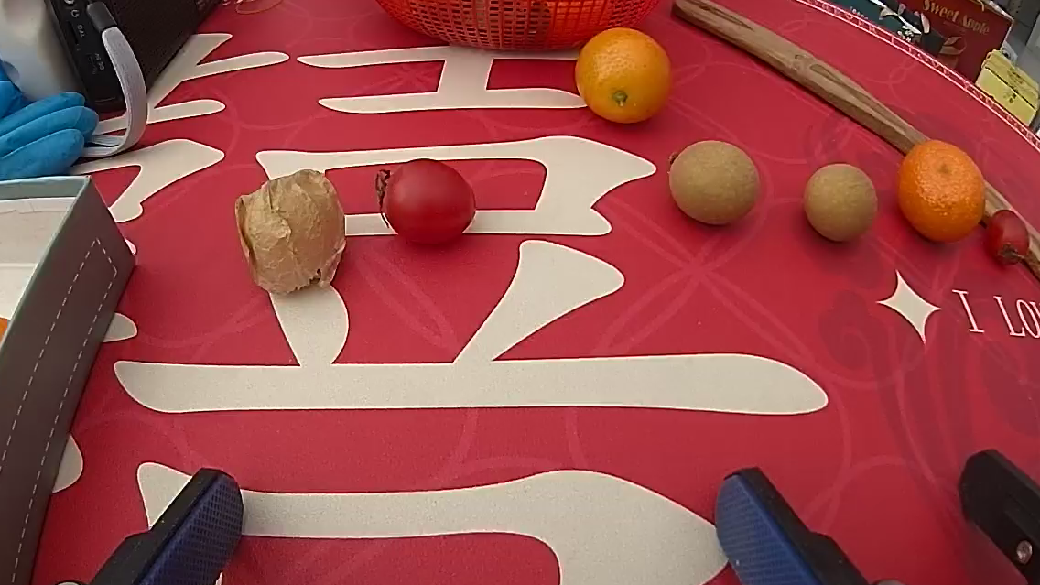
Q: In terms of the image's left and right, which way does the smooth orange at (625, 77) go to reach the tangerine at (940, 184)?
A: right
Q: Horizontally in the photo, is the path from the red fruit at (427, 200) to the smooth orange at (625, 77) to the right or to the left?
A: right
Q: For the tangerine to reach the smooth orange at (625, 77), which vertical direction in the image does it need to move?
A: up
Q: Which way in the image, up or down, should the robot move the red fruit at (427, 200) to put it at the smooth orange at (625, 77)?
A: up
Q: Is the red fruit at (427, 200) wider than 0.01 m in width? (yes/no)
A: yes
